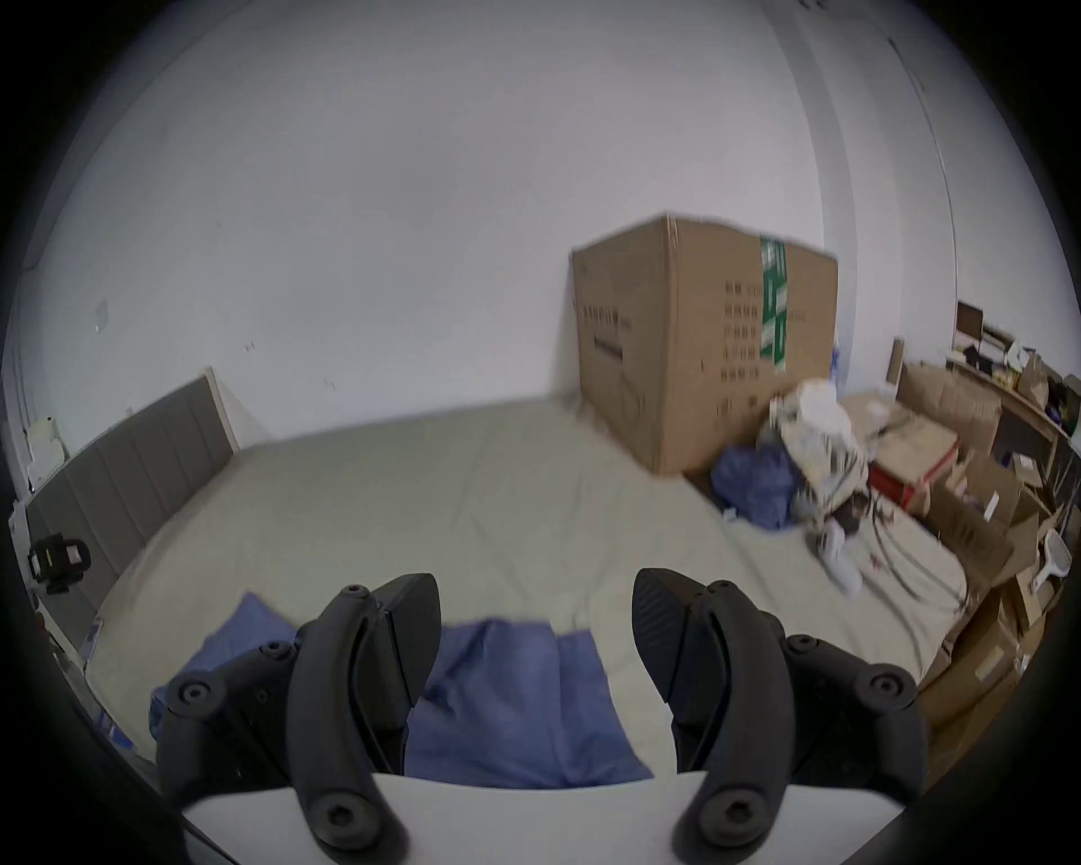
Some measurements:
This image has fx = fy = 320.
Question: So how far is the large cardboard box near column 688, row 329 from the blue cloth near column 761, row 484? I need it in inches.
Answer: ~11.9 inches

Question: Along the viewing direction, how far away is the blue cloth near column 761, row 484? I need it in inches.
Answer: ~18.7 inches

